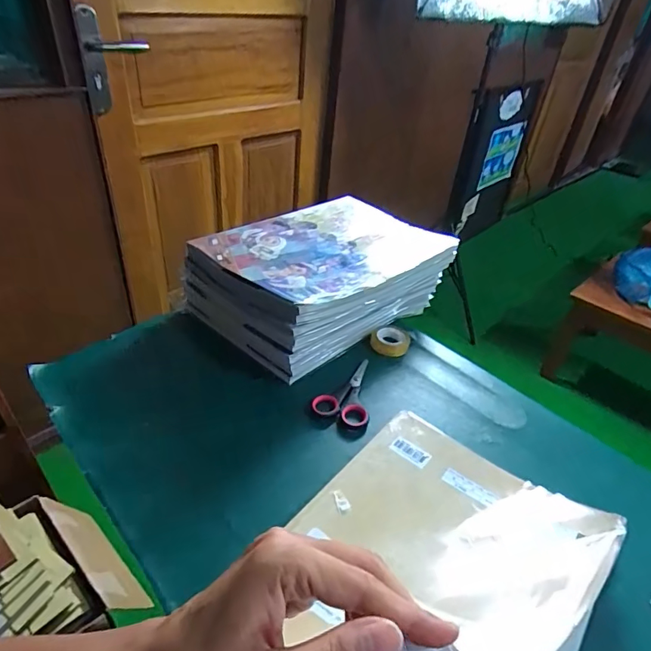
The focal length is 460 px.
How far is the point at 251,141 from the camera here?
4.401 feet

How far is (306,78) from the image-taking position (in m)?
1.385

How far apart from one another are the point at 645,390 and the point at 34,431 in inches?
73.50

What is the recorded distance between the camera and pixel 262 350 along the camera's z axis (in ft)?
1.728

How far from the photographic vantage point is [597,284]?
1.511 m

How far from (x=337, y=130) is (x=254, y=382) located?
1.305m

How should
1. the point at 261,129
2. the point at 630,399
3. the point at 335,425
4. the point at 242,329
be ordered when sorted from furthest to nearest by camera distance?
the point at 630,399 → the point at 261,129 → the point at 242,329 → the point at 335,425

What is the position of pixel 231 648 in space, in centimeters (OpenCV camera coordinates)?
(-3.7, 12.7, 17.5)

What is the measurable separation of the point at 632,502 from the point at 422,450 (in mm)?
194

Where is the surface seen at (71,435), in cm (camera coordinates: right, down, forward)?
(-24.4, 10.6, 43.0)

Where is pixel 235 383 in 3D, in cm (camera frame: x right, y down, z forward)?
(-10.5, 6.8, 53.3)

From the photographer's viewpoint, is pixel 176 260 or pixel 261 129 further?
pixel 176 260

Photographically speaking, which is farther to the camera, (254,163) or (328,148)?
(328,148)

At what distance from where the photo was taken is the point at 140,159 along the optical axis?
1.186 metres

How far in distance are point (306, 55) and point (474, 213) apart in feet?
4.589

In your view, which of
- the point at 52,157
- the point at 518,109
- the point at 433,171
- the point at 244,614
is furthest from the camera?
the point at 518,109

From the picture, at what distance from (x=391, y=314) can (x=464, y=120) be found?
4.332 feet

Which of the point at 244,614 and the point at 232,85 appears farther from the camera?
the point at 232,85

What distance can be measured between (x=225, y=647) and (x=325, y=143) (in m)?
1.604

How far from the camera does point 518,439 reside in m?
0.477

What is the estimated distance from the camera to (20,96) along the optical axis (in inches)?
36.51

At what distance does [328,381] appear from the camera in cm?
52.3

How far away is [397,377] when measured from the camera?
0.538 m
